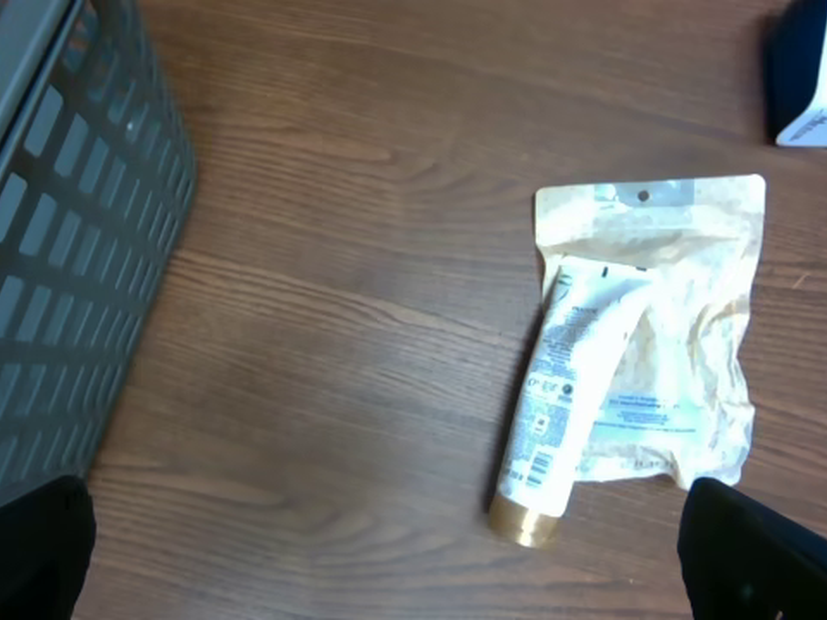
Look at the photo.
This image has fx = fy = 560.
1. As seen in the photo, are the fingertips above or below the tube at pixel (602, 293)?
below
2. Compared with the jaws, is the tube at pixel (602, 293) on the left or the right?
right
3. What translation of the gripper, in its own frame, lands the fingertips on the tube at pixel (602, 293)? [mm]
right by 165 mm, then down by 98 mm, then forward by 309 mm
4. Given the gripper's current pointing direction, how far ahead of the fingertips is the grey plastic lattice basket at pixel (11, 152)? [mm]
123 mm
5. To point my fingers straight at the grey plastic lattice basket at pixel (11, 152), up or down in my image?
up
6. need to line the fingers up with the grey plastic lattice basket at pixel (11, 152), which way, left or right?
left
